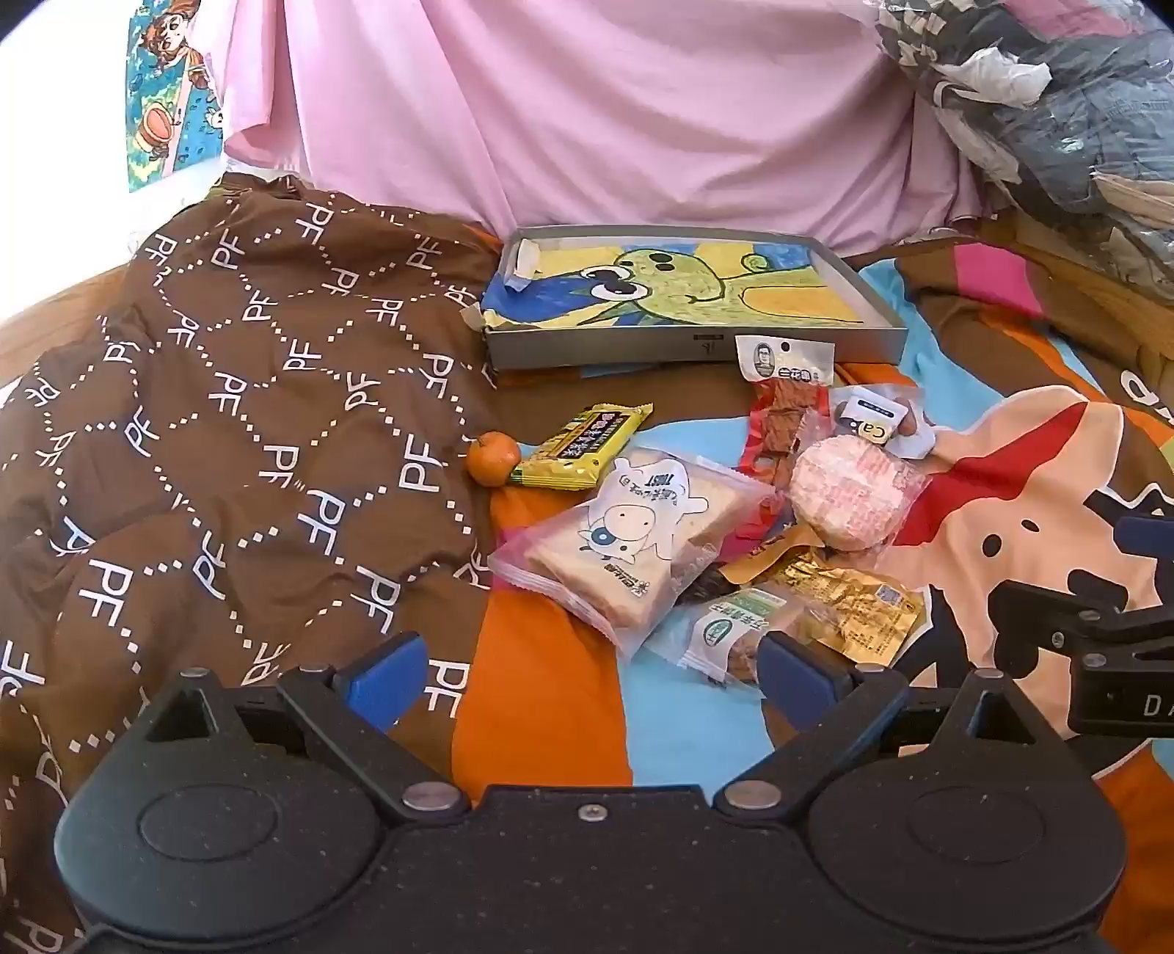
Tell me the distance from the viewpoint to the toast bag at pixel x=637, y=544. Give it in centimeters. 27.6 centimeters
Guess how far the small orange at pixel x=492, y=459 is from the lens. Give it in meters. 0.328 meters
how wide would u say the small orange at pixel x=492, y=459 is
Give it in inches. 1.2 inches
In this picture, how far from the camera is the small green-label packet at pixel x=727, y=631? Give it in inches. 8.9 inches
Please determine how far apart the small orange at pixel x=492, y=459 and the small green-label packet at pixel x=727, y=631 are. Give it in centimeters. 17.6 centimeters
